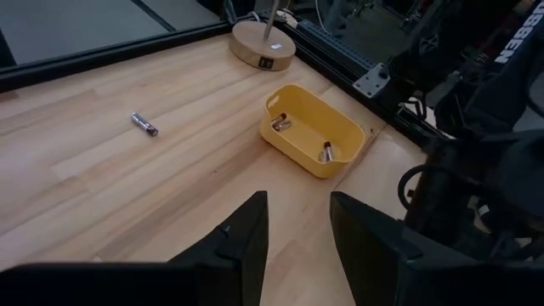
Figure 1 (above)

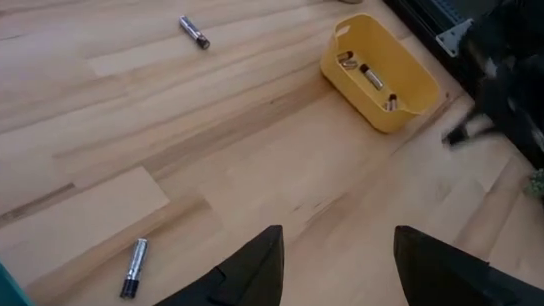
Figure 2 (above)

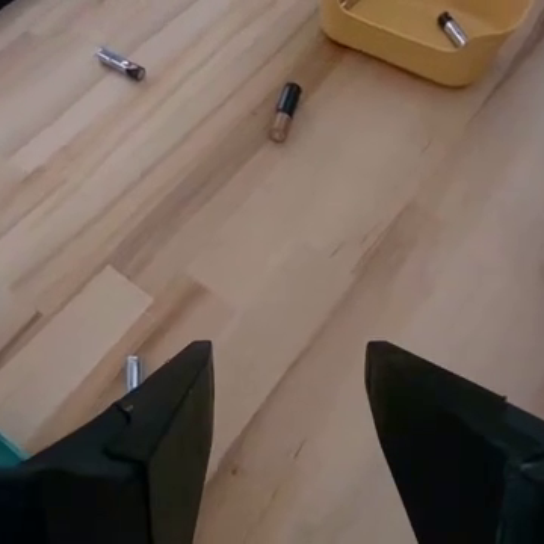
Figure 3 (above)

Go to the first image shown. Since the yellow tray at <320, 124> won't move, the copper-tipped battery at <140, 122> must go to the right in the image to meet it.
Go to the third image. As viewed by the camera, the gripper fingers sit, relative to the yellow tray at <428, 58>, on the left.
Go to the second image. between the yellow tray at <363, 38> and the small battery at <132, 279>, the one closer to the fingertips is the small battery.
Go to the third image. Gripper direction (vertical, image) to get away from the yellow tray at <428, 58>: down.
